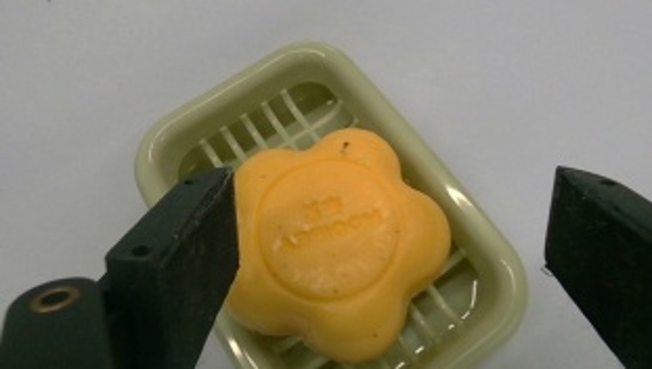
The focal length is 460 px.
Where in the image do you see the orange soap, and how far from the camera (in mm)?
(340, 240), 119 mm

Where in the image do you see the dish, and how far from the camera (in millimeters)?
(493, 265), 132 millimeters

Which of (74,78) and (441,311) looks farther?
(74,78)

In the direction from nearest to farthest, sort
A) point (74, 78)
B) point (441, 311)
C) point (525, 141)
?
point (441, 311) < point (525, 141) < point (74, 78)

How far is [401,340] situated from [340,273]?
40mm

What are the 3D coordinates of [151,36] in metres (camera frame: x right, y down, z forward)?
(-0.080, -0.068, 0.209)

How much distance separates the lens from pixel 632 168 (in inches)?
6.65

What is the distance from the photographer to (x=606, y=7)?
19.5cm

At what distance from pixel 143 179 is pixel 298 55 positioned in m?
0.068

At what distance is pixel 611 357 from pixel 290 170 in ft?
0.401

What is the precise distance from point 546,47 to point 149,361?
192 mm

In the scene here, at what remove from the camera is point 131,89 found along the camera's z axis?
200 millimetres

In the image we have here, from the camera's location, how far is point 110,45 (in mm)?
209

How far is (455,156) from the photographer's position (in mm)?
177

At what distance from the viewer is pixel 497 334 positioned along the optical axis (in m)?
0.125

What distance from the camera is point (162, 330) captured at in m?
0.067

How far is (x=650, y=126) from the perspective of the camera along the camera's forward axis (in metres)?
0.174

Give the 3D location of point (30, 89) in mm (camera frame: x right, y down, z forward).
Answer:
(-132, -43, 204)

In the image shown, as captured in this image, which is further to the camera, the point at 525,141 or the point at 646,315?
the point at 525,141
